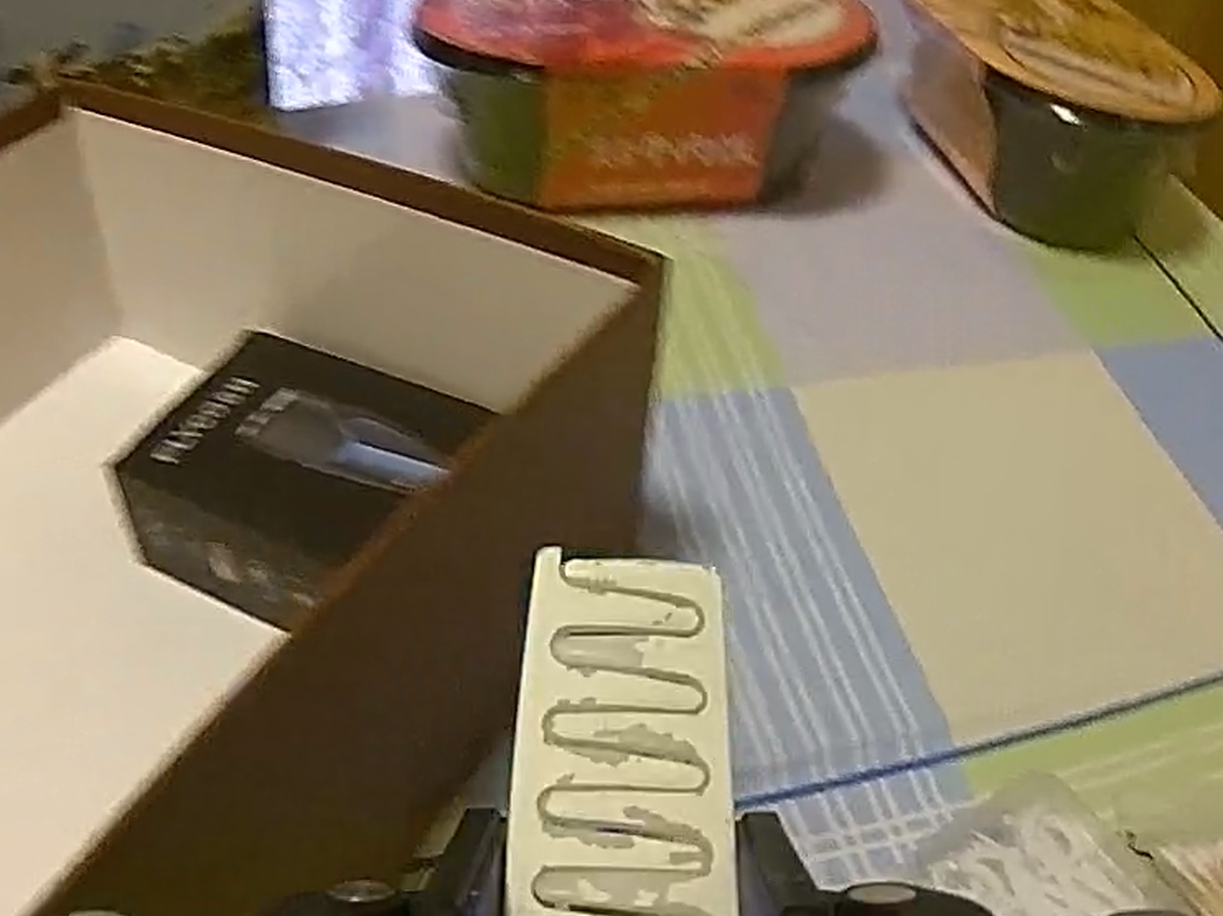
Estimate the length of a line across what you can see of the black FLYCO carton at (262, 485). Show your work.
Physical span: about 9.3 cm
Opposite edges: (174, 576), (377, 370)
Span in pixels = sqrt((377 - 174)^2 + (576 - 370)^2) = 289 px
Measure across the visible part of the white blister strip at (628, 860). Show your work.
Physical span: about 2.5 cm
Opposite edges: (506, 862), (732, 859)
Span in pixels = sqrt((732 - 506)^2 + (862 - 859)^2) = 226 px
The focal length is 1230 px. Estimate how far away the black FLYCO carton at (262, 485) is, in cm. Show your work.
Depth = focal length * physical span / span in pixels = 1230 * 9.3 / 289 = 39.6 cm
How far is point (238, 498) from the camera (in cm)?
34.7
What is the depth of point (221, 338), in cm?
43.7
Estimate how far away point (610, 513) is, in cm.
35.8
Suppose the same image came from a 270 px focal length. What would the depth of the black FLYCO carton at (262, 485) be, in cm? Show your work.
Depth = focal length * physical span / span in pixels = 270 * 9.3 / 289 = 8.7 cm
